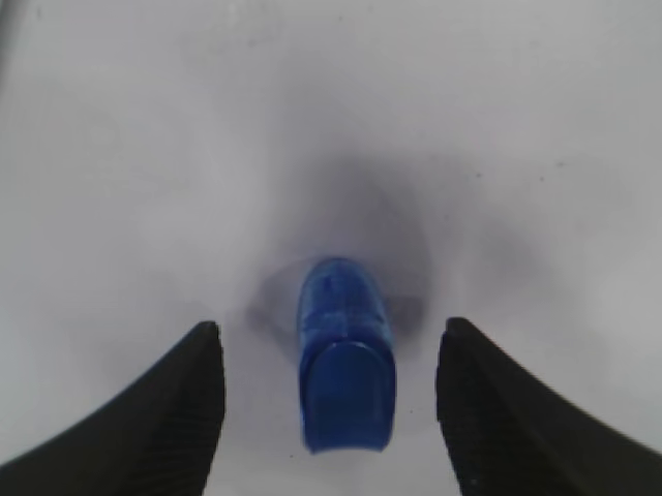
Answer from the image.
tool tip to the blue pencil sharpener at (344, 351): 2.5 cm
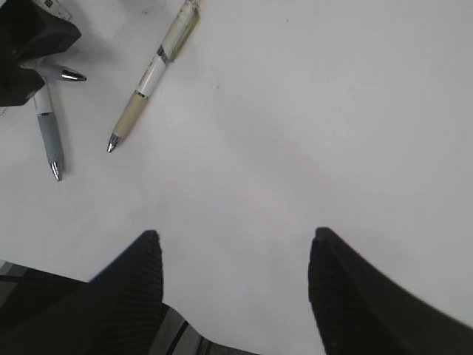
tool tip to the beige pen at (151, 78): 20.4 cm
